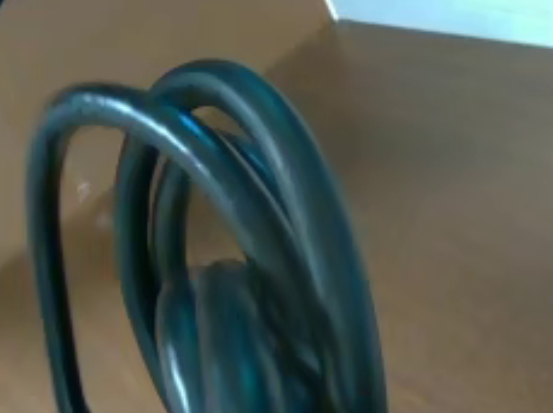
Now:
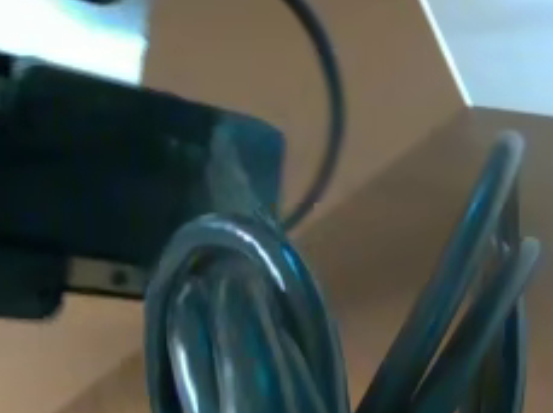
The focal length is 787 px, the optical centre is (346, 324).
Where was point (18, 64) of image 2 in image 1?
out of view
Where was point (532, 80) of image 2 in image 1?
out of view
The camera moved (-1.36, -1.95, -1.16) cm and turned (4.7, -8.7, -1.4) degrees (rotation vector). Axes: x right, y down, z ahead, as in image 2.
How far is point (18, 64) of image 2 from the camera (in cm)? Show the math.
Same point in image 1: out of view, so can't triangulate
Depth ≈ 19.7 cm
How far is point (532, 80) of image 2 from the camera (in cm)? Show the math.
Same point in image 1: out of view, so can't triangulate
Depth ≈ 94.6 cm
